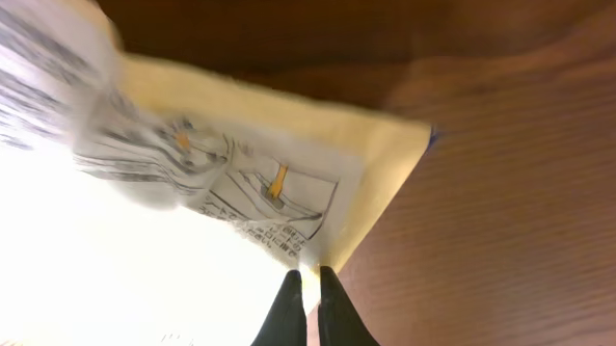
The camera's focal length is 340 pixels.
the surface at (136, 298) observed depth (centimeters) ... 14.5
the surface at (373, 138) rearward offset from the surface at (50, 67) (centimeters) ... 3.0
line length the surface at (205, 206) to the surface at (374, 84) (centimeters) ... 8.2
